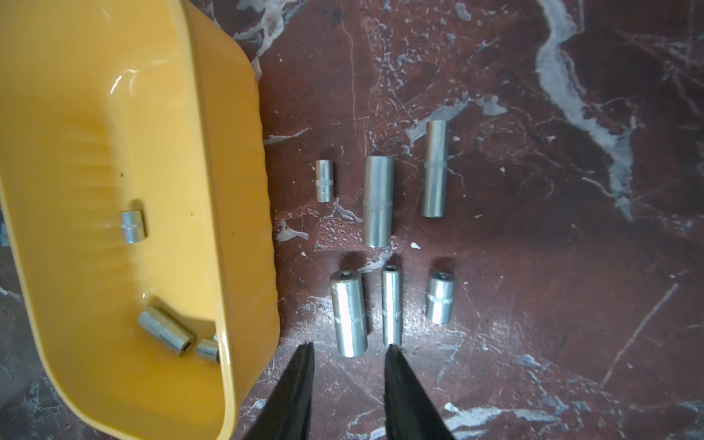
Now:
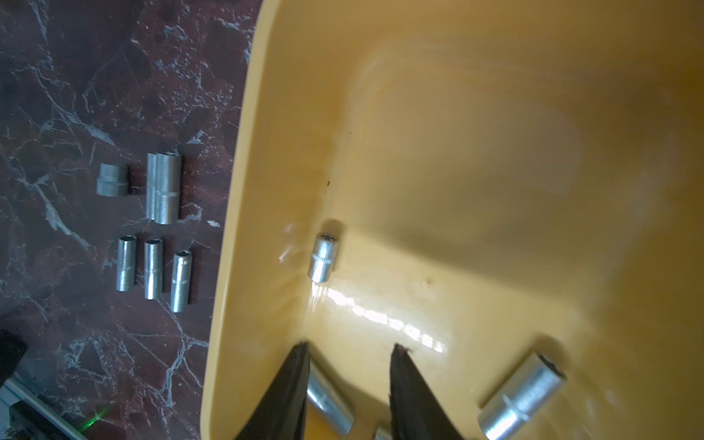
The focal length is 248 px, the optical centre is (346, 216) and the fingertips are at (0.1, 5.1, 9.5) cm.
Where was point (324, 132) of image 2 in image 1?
[98, 141]
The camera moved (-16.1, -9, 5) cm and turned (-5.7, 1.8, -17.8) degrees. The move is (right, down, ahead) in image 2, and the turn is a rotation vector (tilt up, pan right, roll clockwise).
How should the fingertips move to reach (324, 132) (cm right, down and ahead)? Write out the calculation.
Same point in image 1: (98, 141)
Lens distortion: small
Without the rotation = (98, 141) rotated by (5.7, -1.8, 17.8) degrees = (110, 29)
Shift in x = 110 - 324 = -214 px
Pixels from centre = 110 - 346 = -236 px
Depth = (focal length * move right - pixels from centre * move ahead) / shift = (248 * (-16.1) - (-236) * 5) / (-214) = (-3992.8 - (-1180)) / (-214) = -2812.8 / (-214) = 13.1 cm
Right of the camera ≈ -1.1 cm
Down from the camera ≈ -4.2 cm
Offset = (right, down, depth) - fingertips = (-1.1, -4.2, 13.1) - (0.1, 5.1, 9.5) = (-1.2, -9.3, 3.6) cm
Is that point where the fingertips would close? no
